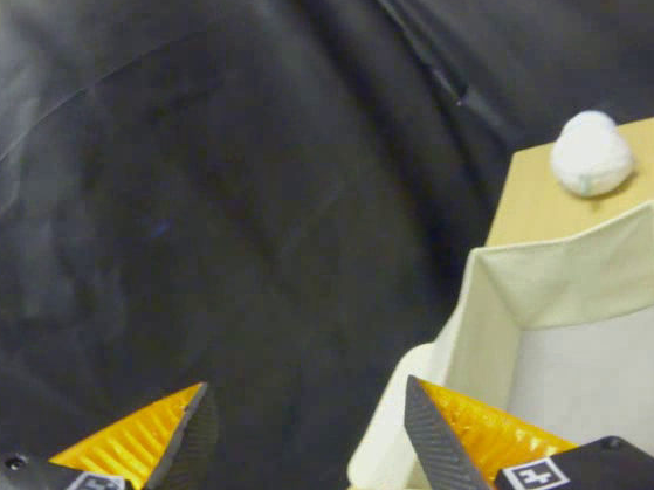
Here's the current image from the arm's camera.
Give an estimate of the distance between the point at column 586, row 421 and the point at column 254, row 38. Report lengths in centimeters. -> 68.2
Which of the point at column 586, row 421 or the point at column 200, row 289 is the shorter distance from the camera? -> point at column 586, row 421
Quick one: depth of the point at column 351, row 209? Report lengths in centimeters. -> 58.5
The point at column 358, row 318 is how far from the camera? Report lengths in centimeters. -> 57.7
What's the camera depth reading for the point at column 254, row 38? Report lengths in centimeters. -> 49.2
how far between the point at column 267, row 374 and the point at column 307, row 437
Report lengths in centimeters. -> 14.2
